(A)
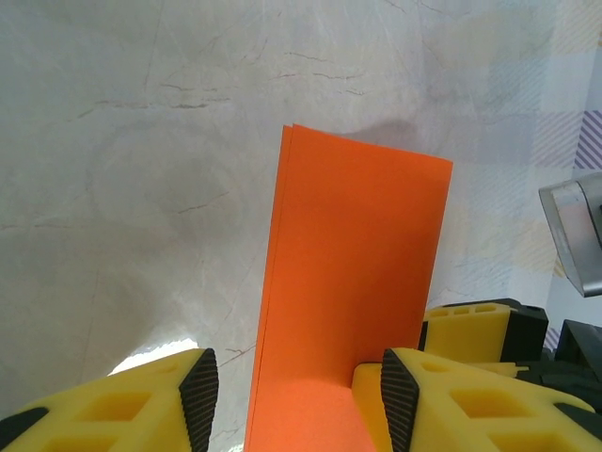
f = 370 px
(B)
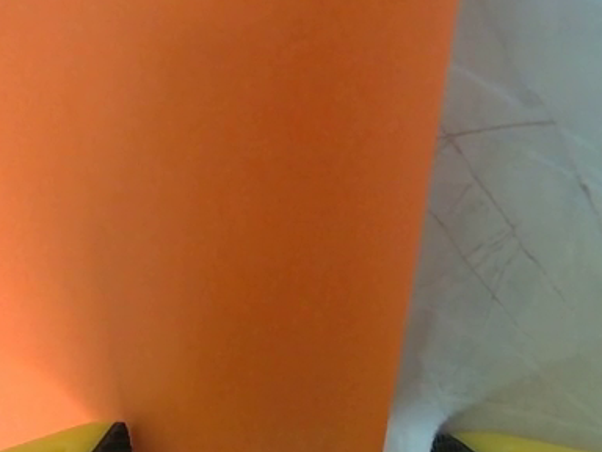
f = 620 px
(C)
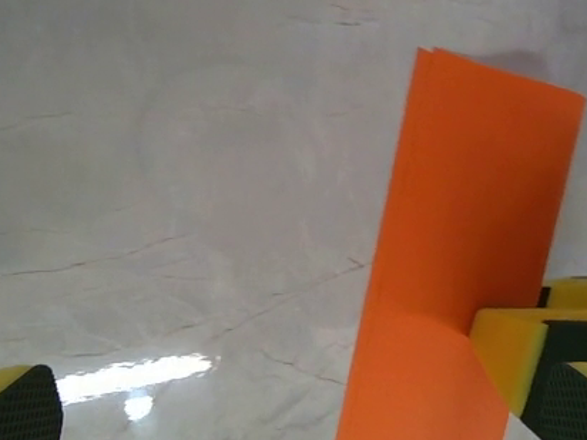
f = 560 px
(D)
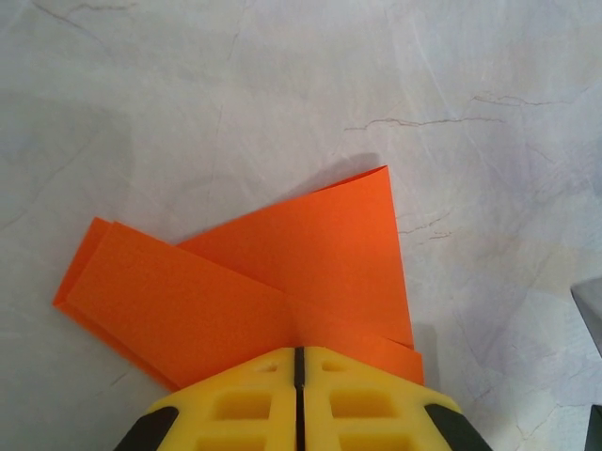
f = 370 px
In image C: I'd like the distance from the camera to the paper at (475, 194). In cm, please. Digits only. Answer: 21.8
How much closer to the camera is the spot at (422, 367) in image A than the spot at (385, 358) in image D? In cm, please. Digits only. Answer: 3.1
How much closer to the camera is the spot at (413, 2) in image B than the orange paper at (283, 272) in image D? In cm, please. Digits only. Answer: 2.0
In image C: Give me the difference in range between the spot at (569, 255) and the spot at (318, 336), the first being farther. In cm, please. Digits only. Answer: 11.5
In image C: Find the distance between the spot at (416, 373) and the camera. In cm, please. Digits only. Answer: 22.2
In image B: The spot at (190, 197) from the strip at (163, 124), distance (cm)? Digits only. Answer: 1.0
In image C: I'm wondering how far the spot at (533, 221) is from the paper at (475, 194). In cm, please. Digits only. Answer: 3.9
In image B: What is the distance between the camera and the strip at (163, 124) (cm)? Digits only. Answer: 7.8
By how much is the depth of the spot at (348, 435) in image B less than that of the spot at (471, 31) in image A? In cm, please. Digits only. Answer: 11.9
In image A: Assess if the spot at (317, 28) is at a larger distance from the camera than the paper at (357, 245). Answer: nope
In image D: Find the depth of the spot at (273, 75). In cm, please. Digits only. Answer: 7.9
